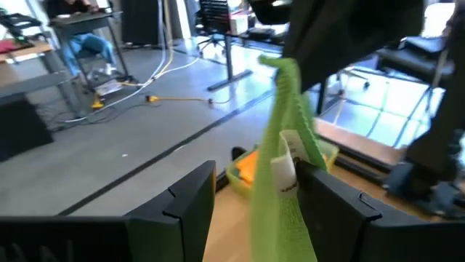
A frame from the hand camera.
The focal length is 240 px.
The towel at x=287, y=145 closer than 40 mm to the fingertips? Answer yes or no. Yes.
How distant is the white label at x=283, y=172 from the gripper fingertips? 16 mm.
